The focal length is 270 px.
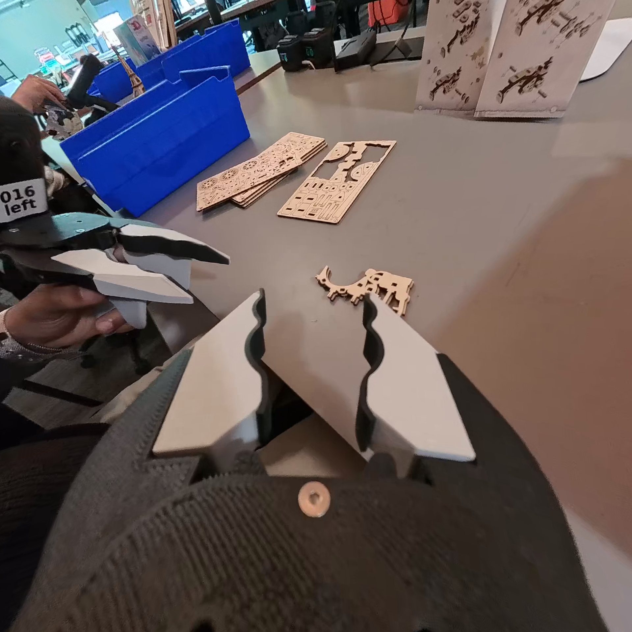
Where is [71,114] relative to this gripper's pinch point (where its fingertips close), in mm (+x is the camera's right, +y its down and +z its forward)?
(-617, -493, 516)

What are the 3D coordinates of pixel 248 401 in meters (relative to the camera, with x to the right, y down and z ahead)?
(-0.019, 0.024, 0.073)

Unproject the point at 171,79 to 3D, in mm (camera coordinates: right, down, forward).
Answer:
(-393, -643, 720)

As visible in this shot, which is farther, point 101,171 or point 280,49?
point 280,49

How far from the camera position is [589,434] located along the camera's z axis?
0.452 ft

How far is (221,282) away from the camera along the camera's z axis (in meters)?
0.294

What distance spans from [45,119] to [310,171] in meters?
0.843

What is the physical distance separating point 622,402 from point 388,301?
14.0cm

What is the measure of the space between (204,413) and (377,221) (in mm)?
259

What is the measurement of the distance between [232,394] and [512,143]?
14.75 inches

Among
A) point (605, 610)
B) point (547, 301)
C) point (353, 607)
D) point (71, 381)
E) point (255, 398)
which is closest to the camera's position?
point (353, 607)

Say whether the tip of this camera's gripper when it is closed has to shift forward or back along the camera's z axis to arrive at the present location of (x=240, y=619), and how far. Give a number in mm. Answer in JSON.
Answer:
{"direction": "back", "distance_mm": 115}

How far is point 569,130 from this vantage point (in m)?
0.269

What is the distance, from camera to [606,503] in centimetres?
12.3

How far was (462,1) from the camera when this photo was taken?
290 millimetres

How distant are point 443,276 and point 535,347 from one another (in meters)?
0.080

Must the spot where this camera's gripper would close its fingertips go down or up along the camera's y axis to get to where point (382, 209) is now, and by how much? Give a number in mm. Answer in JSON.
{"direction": "up", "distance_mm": 100}

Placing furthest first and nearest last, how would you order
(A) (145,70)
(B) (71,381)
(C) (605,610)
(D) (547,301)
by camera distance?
1. (B) (71,381)
2. (A) (145,70)
3. (D) (547,301)
4. (C) (605,610)

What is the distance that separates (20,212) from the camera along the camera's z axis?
0.698 ft

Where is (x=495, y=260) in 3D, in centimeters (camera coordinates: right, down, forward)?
(14.3, -4.4, 21.1)

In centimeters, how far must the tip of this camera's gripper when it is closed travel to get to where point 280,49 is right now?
83.8

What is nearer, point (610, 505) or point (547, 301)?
point (610, 505)

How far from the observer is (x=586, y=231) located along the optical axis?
202 millimetres

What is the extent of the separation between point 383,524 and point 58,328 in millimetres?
303

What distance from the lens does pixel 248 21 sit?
218.2cm

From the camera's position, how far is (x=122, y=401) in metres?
0.337

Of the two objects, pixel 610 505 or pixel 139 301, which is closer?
pixel 610 505
